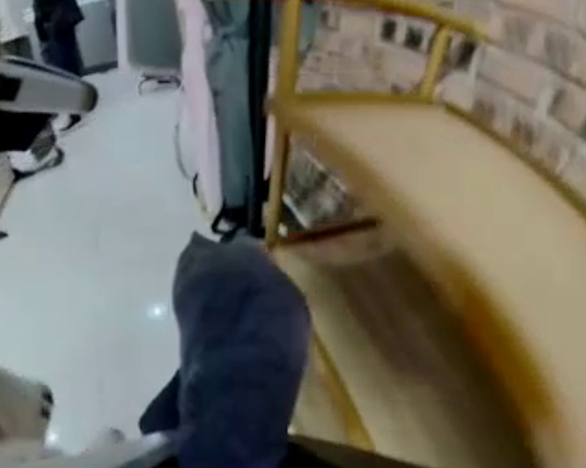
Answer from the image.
Which object has the greater depth, the cloth at (238, 376) or the surface at (67, 100)? Answer: The surface at (67, 100) is the more distant one.
Pick the nearer of the surface at (214, 338) and the surface at (400, 282). Answer: Closer: the surface at (214, 338)
Answer this for the image: the surface at (317, 115) closer to the camera than the surface at (284, 371)? Answer yes or no. Answer: No
Is the camera closer to the surface at (45, 332) than to the surface at (118, 223)? Answer yes or no. Answer: Yes
Could you tell me how far apart the surface at (67, 100) and the cloth at (238, 376) really are in mm? Answer: Somewhere around 261 millimeters.
Can you estimate how far the surface at (400, 282) is from the surface at (214, 338) in mm? Answer: About 425 millimeters, straight-line.
What's the distance between the surface at (45, 332) and the surface at (317, 115) in mm? Answer: About 1028 millimeters apart.
